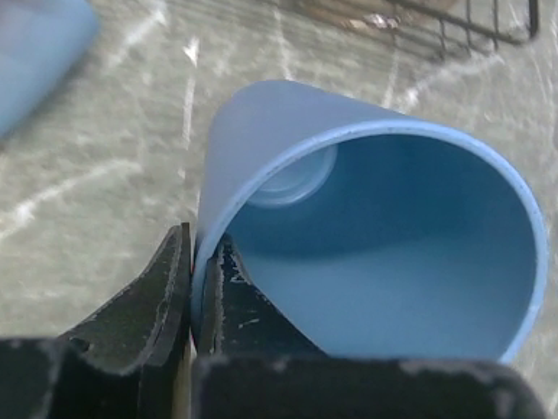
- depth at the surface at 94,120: 41.6 cm
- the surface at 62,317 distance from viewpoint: 38.7 cm
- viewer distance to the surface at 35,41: 33.6 cm
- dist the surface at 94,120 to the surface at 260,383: 41.5 cm
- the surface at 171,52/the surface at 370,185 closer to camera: the surface at 370,185
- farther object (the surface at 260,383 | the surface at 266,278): the surface at 266,278
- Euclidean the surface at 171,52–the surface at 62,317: 22.4 cm
